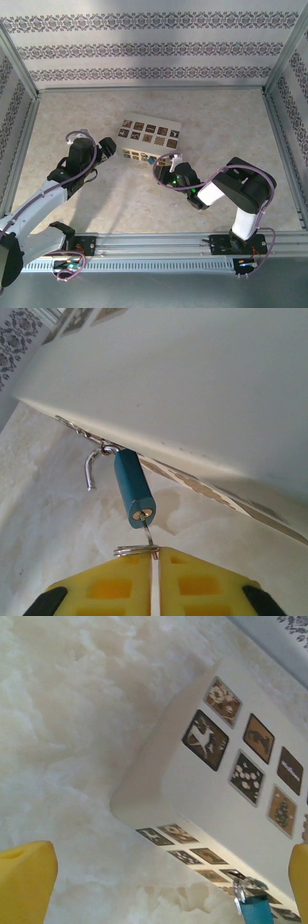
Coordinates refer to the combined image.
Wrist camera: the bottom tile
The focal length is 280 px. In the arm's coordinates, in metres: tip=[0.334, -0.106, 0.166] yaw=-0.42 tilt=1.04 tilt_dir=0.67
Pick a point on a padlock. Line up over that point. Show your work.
Padlock: pixel (255, 913)
Spot straight below the gripper: (44, 866)
Error right in the picture ≈ 0.169 m
Error up in the picture ≈ -0.035 m
Picture right, in the arm's axes = (cos(yaw), sin(yaw)) = (cos(-0.42), sin(-0.42)) = (0.913, -0.408)
Picture up, in the arm's axes = (-sin(yaw), cos(yaw)) = (0.408, 0.913)
Move = error right · picture right + error up · picture up = 0.169 · (0.913, -0.408) + (-0.035) · (0.408, 0.913) = (0.140, -0.101) m
New position = tip + move = (0.334, -0.106) + (0.140, -0.101) = (0.474, -0.207) m
Length of the move = √(0.140² + (-0.101)²) = 0.173 m
Lined up already (within 0.02 m)? 0.173 ≥ 0.02, so no
